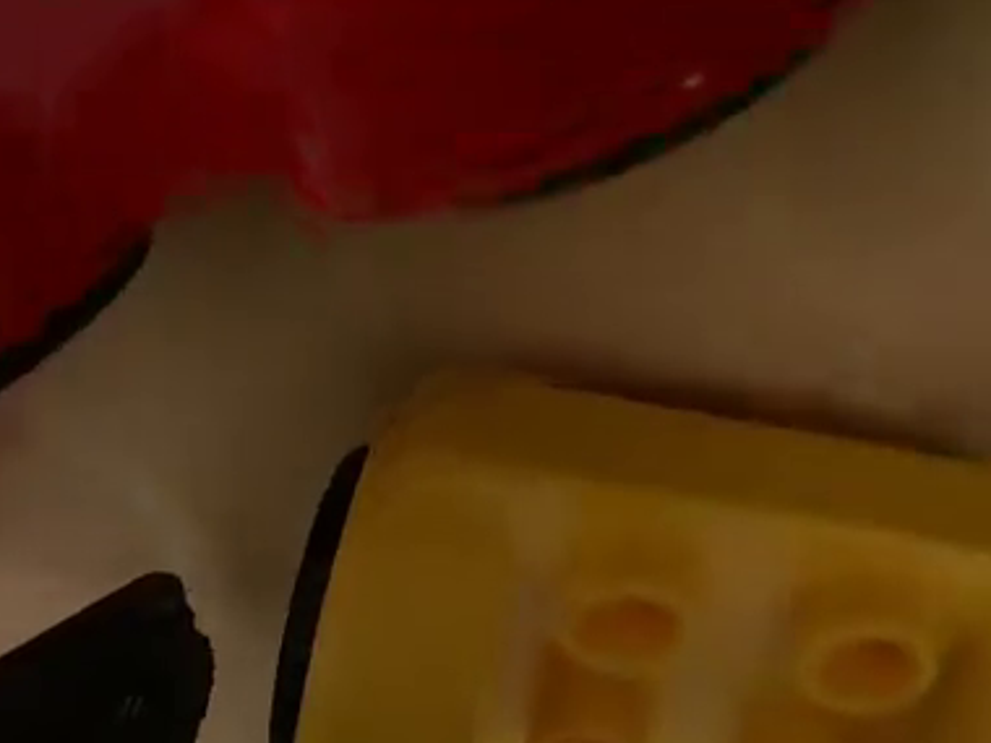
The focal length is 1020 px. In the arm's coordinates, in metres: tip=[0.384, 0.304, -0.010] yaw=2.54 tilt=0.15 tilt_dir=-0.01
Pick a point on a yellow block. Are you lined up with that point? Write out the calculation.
Yellow block: pixel (715, 676)
Spot straight below the gripper: (650, 637)
Gap right in the picture ≈ 0.007 m
Gap up in the picture ≈ 0.017 m (as if seen from straight overhead; perspective puts the point's pixel below the landing spot)
Picture right, in the arm's axes = (cos(yaw), sin(yaw)) = (cos(2.54), sin(2.54)) = (-0.824, 0.566)
Picture up, in the arm's axes = (-sin(yaw), cos(yaw)) = (-0.566, -0.824)
Move = gap right * picture right + gap up * picture up = 0.007 * (-0.824, 0.566) + 0.017 * (-0.566, -0.824) = (-0.015, -0.010) m
Goal = tip + move = (0.384, 0.304) + (-0.015, -0.010) = (0.369, 0.294) m
Length of the move = sqrt((-0.015)^2 + (-0.010)^2) = 0.018 m
Lined up (within 0.02 m)? 0.018 < 0.02, so yes
